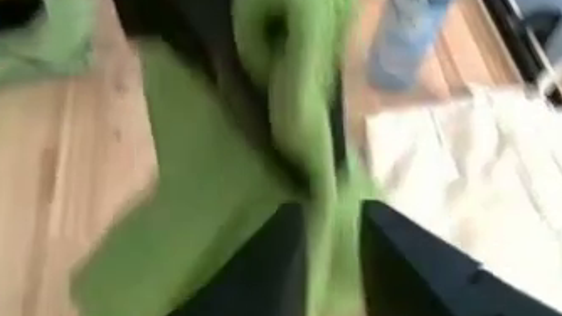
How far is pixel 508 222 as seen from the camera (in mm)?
453

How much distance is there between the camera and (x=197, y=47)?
0.460 ft

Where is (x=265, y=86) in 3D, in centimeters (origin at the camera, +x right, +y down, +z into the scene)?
(-0.4, -1.6, 12.5)

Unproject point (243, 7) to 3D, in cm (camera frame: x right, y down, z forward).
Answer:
(-0.9, -3.5, 12.5)

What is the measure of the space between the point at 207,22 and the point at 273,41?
2.1cm

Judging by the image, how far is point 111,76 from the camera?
55.9cm

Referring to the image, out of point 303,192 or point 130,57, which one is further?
point 130,57

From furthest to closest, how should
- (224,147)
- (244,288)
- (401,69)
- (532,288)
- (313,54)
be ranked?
(401,69), (532,288), (224,147), (313,54), (244,288)

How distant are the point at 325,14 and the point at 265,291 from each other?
0.07 meters

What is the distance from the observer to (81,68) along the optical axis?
556 millimetres

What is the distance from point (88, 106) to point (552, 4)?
86.91 inches

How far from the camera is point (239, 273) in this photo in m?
0.07

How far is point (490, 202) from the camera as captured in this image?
0.46m

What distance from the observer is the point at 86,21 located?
521mm

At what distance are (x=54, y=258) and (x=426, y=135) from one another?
337 mm

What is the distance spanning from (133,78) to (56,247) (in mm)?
194

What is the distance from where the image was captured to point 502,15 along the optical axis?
0.67m

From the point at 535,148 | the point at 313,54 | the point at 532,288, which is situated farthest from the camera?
the point at 535,148

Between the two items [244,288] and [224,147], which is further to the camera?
[224,147]

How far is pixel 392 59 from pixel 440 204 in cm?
15.9

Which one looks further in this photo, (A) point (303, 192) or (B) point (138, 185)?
(B) point (138, 185)

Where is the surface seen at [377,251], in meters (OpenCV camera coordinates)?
(0.016, 0.015, 0.090)

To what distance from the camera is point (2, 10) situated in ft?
0.52
